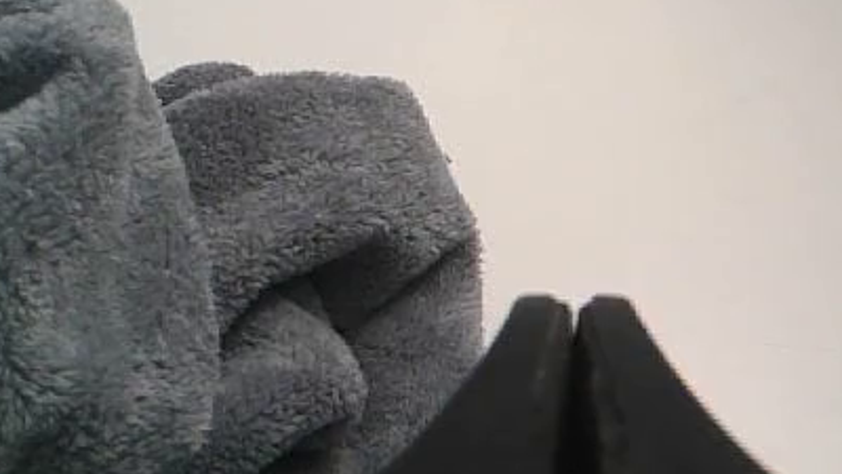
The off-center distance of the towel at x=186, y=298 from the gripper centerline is 88 mm left.
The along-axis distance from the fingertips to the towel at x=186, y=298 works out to 116 mm.
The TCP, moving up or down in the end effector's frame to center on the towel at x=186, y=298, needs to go 48 mm down.
